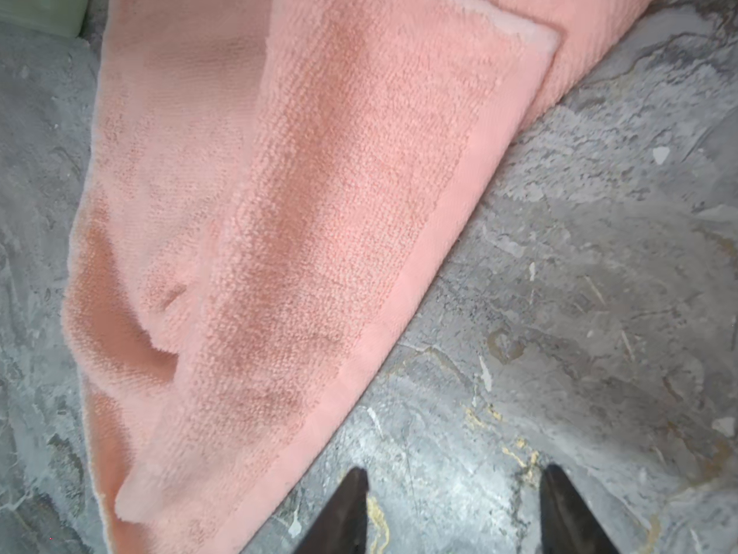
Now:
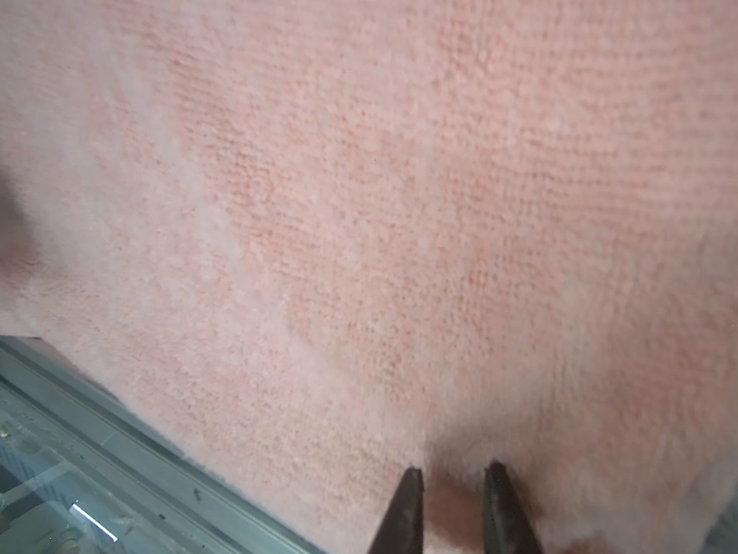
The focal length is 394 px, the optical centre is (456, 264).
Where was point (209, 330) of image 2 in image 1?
out of view
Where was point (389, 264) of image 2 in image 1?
out of view
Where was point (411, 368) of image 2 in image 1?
out of view
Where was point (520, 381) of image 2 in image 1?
out of view
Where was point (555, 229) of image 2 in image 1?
out of view
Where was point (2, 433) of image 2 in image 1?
out of view
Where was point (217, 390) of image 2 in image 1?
out of view
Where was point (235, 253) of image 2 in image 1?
out of view
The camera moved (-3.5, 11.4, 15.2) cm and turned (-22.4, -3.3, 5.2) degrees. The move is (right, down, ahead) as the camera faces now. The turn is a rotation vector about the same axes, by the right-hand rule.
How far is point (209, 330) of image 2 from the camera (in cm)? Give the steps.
Match in image 1: out of view, so can't triangulate
Estimated depth ≈ 11.5 cm
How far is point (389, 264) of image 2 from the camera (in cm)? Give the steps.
Match in image 1: out of view, so can't triangulate
Estimated depth ≈ 8.4 cm
